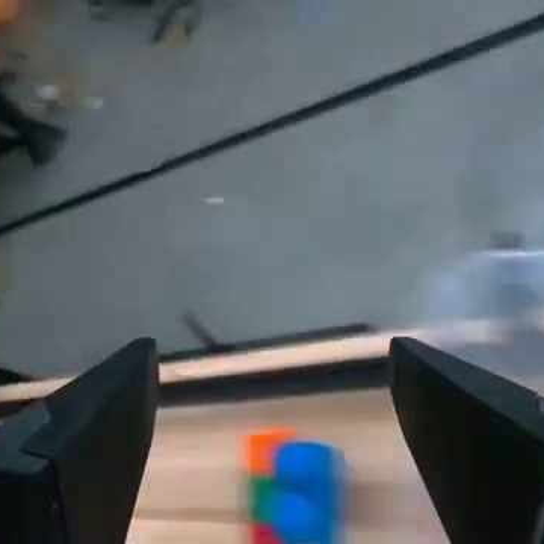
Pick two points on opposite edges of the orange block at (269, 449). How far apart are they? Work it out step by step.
Physical size ~ 3.2 cm
Edge pixels: (269, 431), (269, 475)
Size in pixels = 475 - 431 = 44 px
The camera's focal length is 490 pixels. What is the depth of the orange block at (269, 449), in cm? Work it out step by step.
Depth = focal length * physical size / size in pixels = 490 * 3.2 / 44 = 35.6 cm
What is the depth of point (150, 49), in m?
2.939
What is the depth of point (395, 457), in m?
0.345
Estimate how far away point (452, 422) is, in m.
0.081
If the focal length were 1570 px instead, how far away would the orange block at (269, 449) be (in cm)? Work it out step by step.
Depth = focal length * physical size / size in pixels = 1570 * 3.2 / 44 = 114.2 cm
